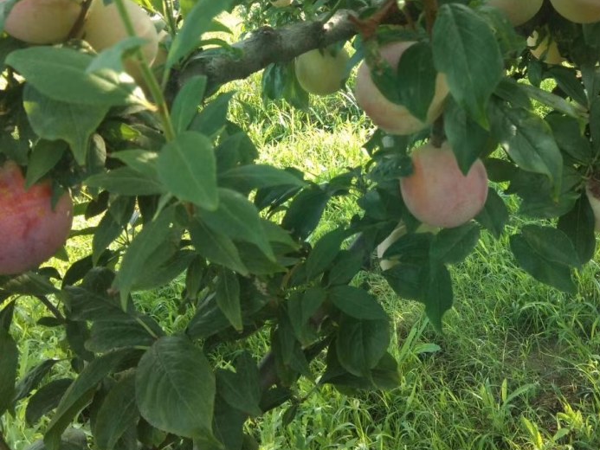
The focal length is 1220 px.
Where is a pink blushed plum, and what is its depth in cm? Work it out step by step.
Location: (443, 188)
Opposite edges: (414, 172), (482, 208)
Size in the image = sqrt((482 - 414)**2 + (208 - 172)**2) = 77 px
Real size ~ 5.3 cm
Distance from the camera = focal length * real size / size in the image = 1220 * 5.3 / 77 = 84.0 cm
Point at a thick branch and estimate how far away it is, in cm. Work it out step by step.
Location: (271, 48)
Opposite edges: (182, 77), (358, 20)
Size in the image = sqrt((358 - 182)**2 + (77 - 20)**2) = 185 px
Real size ~ 12.6 cm
Distance from the camera = focal length * real size / size in the image = 1220 * 12.6 / 185 = 83.1 cm
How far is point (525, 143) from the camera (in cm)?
75.3
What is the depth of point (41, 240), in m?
0.763
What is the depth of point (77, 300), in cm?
84.2
